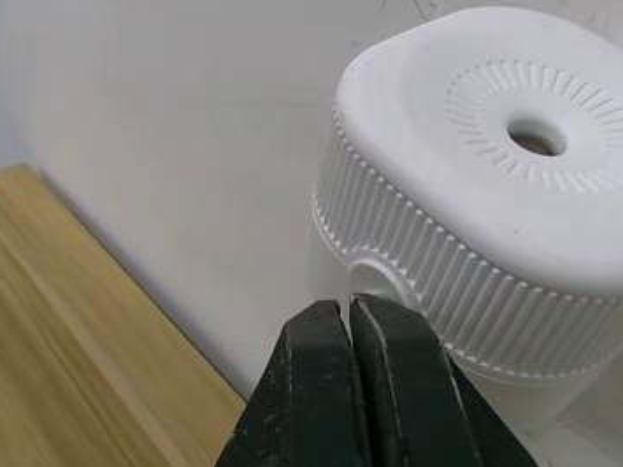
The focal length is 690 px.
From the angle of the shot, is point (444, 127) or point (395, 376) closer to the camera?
point (395, 376)

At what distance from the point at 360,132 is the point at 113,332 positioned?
359 millimetres

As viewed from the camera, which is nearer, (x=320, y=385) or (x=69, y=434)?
(x=320, y=385)

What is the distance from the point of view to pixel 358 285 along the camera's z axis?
0.362 feet

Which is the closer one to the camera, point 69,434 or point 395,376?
point 395,376

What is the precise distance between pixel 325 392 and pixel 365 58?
0.193 ft

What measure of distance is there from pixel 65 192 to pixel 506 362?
501 millimetres

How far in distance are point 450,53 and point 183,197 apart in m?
0.287

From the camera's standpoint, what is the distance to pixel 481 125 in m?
0.106

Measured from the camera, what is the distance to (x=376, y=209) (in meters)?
0.102

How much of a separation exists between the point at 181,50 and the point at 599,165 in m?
0.252

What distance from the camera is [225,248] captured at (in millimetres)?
370

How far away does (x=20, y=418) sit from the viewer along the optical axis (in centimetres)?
36.7

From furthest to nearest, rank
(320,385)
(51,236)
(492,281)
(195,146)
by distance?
(51,236), (195,146), (492,281), (320,385)

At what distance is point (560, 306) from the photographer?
9.2 centimetres

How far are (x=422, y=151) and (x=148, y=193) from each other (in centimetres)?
34.7

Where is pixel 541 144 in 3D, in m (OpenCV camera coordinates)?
(0.038, -0.014, 0.113)

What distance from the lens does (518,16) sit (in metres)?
0.125

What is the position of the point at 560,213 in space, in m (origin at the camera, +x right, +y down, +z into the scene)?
(0.034, -0.003, 0.095)

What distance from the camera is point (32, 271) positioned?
18.40 inches

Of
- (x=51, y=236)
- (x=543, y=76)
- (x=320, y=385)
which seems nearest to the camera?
(x=320, y=385)

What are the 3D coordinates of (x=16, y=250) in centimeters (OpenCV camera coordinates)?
(-21.2, 1.2, 48.6)

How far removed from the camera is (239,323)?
1.275 feet
